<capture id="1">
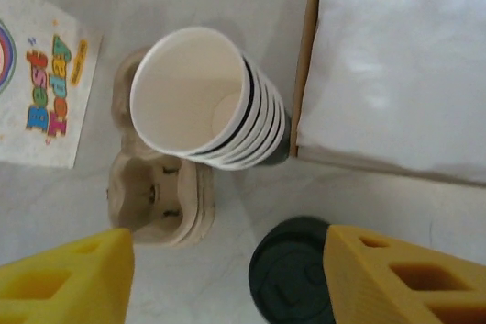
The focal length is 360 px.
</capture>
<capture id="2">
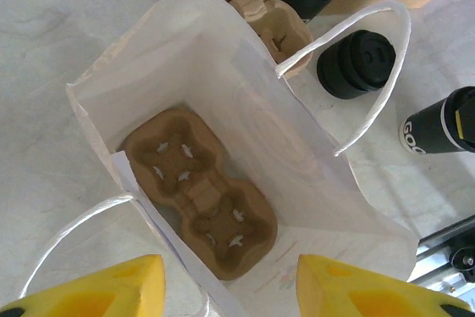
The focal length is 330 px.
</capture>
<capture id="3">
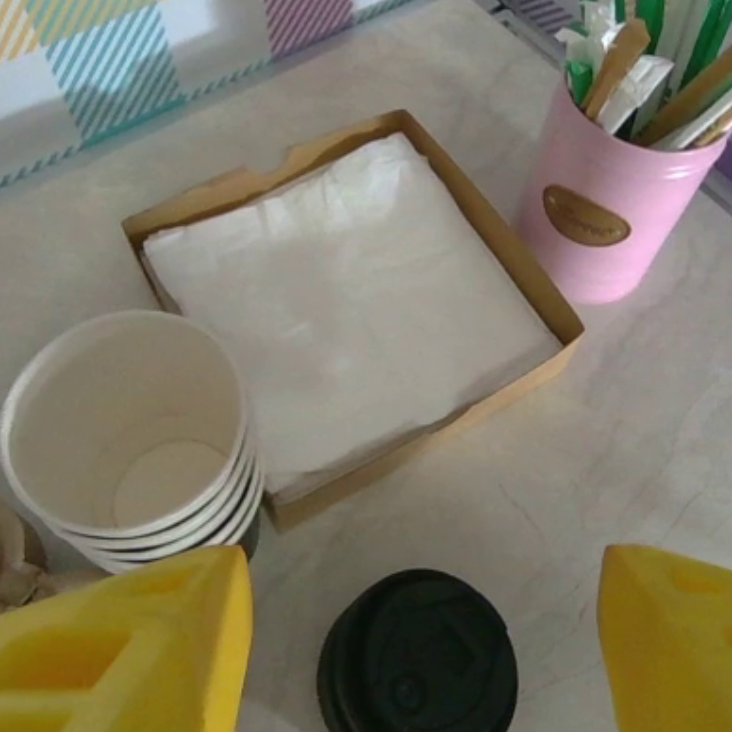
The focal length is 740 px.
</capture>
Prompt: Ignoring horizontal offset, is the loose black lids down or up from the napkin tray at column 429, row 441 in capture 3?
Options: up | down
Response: down

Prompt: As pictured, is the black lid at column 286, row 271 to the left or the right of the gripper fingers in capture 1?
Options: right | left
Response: right

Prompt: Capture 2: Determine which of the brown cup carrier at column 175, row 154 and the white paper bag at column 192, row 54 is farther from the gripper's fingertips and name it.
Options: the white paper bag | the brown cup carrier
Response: the brown cup carrier

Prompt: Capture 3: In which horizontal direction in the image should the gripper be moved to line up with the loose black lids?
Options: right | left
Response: left

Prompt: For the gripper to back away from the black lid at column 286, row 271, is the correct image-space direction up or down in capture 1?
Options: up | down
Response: up

